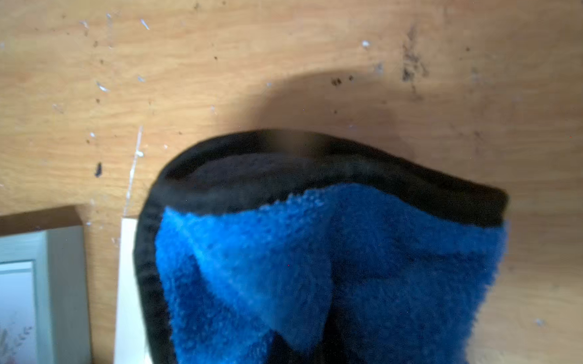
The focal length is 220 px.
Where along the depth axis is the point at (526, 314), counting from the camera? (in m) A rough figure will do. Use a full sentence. In this image, the depth of the point at (526, 314) is roughly 0.10 m.
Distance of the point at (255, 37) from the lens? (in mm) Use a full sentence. The camera sees the point at (255, 37) at a depth of 129 mm.
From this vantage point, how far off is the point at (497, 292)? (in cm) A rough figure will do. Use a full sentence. Seen from the camera, the point at (497, 292) lies at a depth of 10 cm.
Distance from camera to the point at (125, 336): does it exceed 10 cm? Yes
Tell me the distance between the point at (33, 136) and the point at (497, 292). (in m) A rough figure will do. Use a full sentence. The point at (33, 136) and the point at (497, 292) are 0.30 m apart.
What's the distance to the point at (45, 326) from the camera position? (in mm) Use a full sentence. The range from the camera to the point at (45, 326) is 139 mm.
